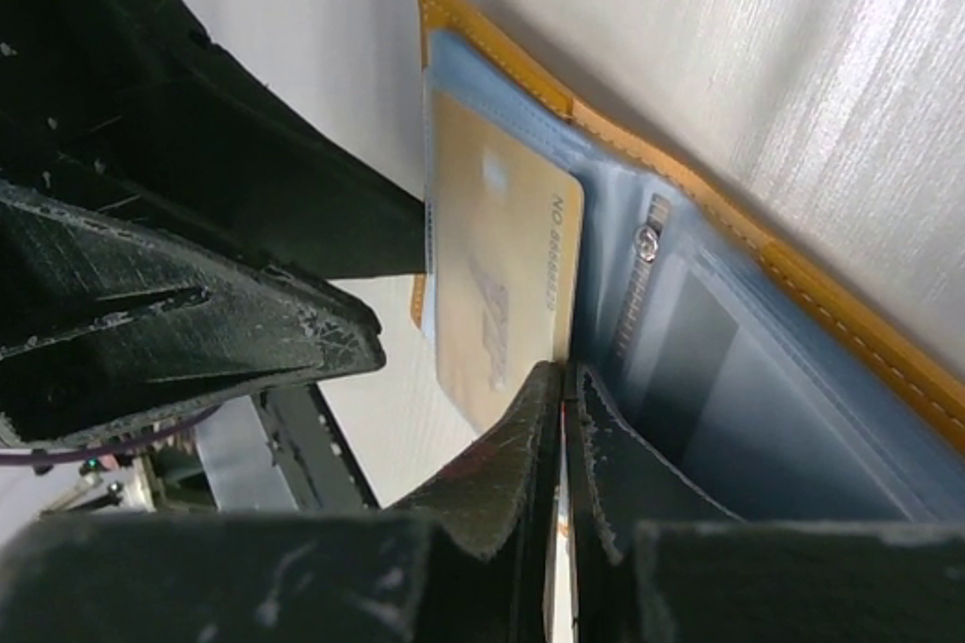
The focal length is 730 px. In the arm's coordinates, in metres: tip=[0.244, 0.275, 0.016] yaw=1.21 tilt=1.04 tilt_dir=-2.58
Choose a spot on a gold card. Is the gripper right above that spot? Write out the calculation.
Gold card: at (507, 211)
Where the gripper would land: (588, 368)
Gap right in the picture: about -0.014 m
Gap up in the picture: about 0.033 m
Picture right, in the arm's axes = (cos(yaw), sin(yaw)) = (cos(1.21), sin(1.21)) = (0.353, 0.936)
Picture up, in the arm's axes = (-sin(yaw), cos(yaw)) = (-0.936, 0.353)
Move = gap right * picture right + gap up * picture up = -0.014 * (0.353, 0.936) + 0.033 * (-0.936, 0.353) = (-0.036, -0.001) m
Goal = tip + move = (0.244, 0.275) + (-0.036, -0.001) = (0.208, 0.274) m
Length of the move = sqrt((-0.036)^2 + (-0.001)^2) = 0.036 m
Lined up (within 0.02 m)? 0.036 >= 0.02, so no
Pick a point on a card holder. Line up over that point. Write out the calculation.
Card holder: at (751, 368)
Where the gripper would land: (588, 368)
Gap right in the picture: about 0.048 m
Gap up in the picture: about 0.021 m
Picture right, in the arm's axes = (cos(yaw), sin(yaw)) = (cos(1.21), sin(1.21)) = (0.353, 0.936)
Picture up, in the arm's axes = (-sin(yaw), cos(yaw)) = (-0.936, 0.353)
Move = gap right * picture right + gap up * picture up = 0.048 * (0.353, 0.936) + 0.021 * (-0.936, 0.353) = (-0.003, 0.052) m
Goal = tip + move = (0.244, 0.275) + (-0.003, 0.052) = (0.241, 0.327) m
Length of the move = sqrt((-0.003)^2 + 0.052^2) = 0.052 m
Lined up to begin with (within 0.02 m)? 0.052 >= 0.02, so no
